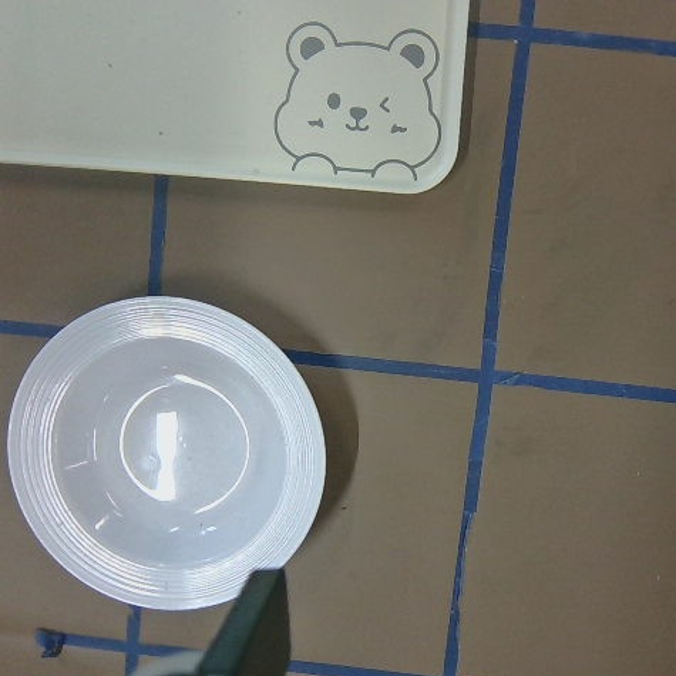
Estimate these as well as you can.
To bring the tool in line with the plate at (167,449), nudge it left.
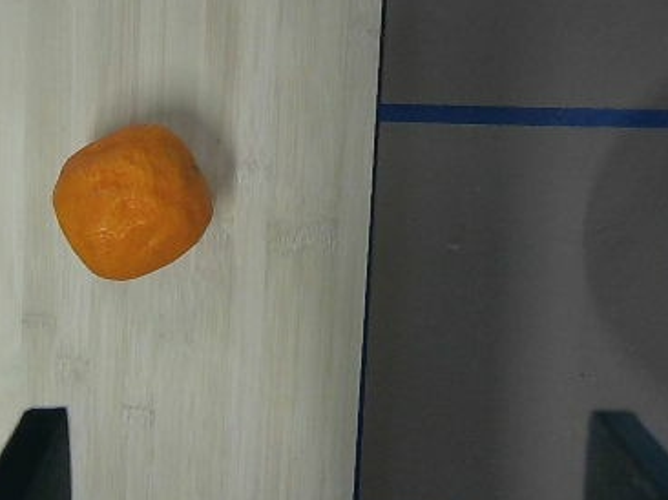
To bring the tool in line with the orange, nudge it left.
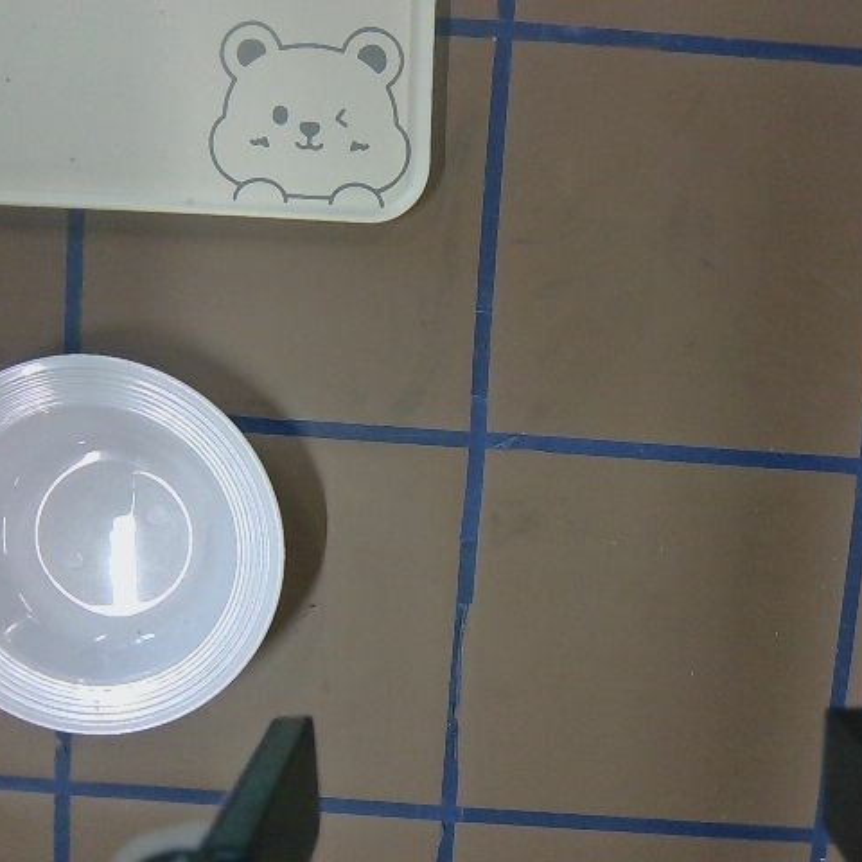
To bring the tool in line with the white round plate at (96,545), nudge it left.
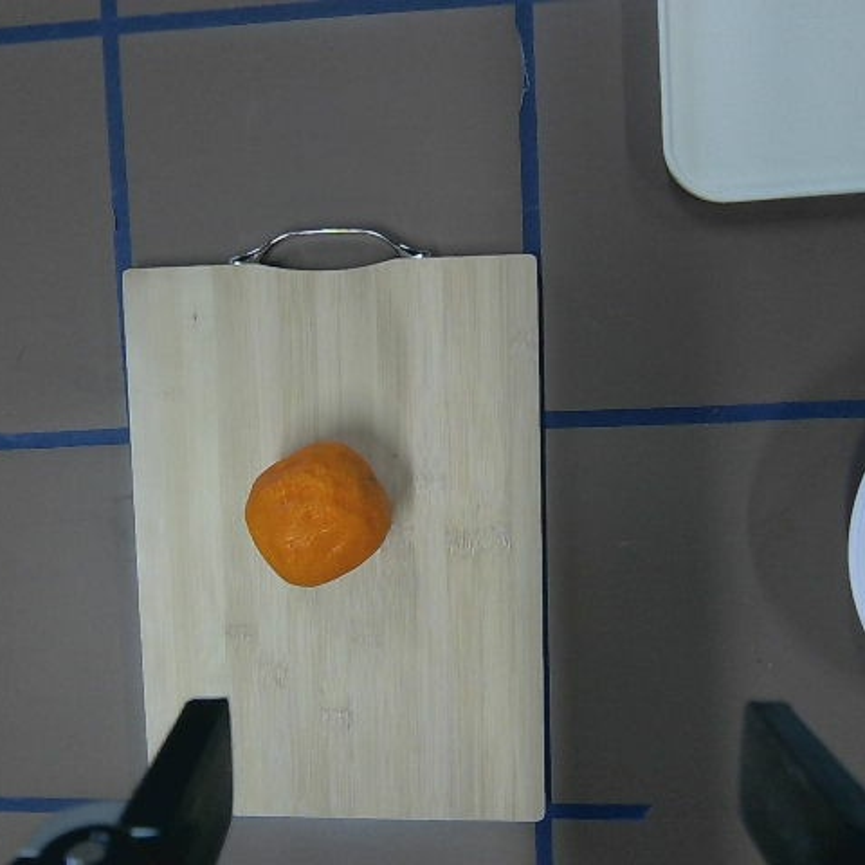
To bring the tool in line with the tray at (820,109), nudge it right.
